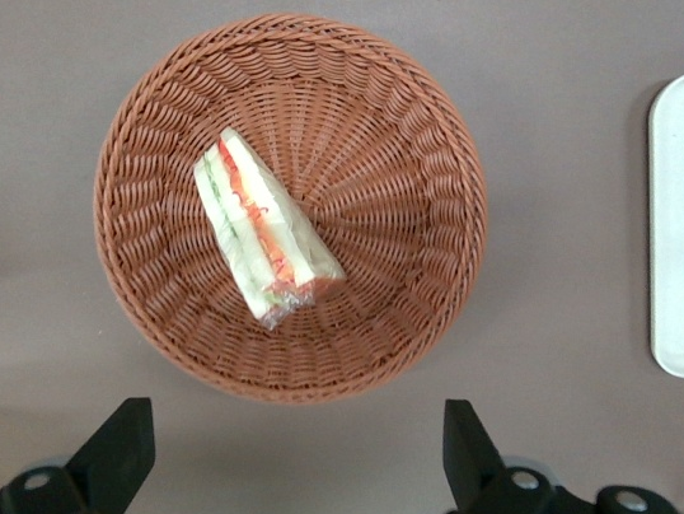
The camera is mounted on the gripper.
<question>i need the depth for point 174,392
No need to be exact.</question>
<answer>0.46 meters</answer>
<question>Along the viewing direction, how far away is point 604,405? No need to be exact.</question>
<answer>0.47 meters</answer>
<question>At what distance from the camera does point 410,66 appear? No need to be exact.</question>
<answer>0.33 meters</answer>
<question>Tell me: point 80,495 or point 165,340, which is nearer the camera?</question>
<answer>point 80,495</answer>
<question>In this photo, does point 304,375 lie less than 0.22 meters from the point the shot was taken from? (Y/N)</question>
<answer>N</answer>
<question>For this image, is point 511,192 less than 0.3 meters away from the camera? (Y/N)</question>
<answer>N</answer>
<question>Could you work out the distance between point 174,392 and point 604,405? No need to be exact.</question>
<answer>0.40 meters</answer>
